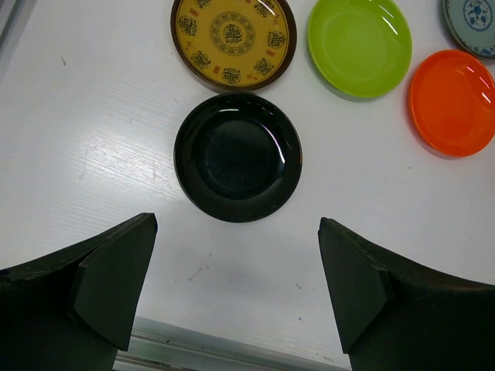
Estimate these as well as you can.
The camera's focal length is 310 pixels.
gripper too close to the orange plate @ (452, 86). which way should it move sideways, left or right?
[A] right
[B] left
[B] left

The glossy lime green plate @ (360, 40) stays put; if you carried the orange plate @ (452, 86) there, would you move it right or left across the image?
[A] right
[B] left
[B] left

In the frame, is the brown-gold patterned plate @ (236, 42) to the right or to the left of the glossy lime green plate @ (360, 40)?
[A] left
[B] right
[A] left

